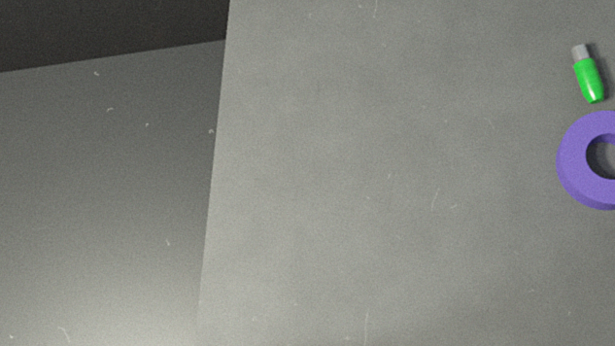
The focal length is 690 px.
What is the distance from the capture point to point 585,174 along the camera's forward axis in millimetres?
439

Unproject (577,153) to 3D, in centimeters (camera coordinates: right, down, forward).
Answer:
(17.8, -1.3, 44.3)

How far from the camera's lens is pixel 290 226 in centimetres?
48.5

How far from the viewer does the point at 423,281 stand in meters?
0.458

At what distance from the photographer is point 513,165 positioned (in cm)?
46.8

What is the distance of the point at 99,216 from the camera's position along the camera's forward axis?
1.686 feet

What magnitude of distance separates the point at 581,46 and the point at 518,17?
53 millimetres

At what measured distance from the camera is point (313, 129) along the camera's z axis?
50.2cm

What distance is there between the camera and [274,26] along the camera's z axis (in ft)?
1.741

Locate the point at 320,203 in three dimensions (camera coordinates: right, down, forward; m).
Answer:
(0.009, 0.021, 0.486)

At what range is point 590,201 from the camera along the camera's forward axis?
440 mm
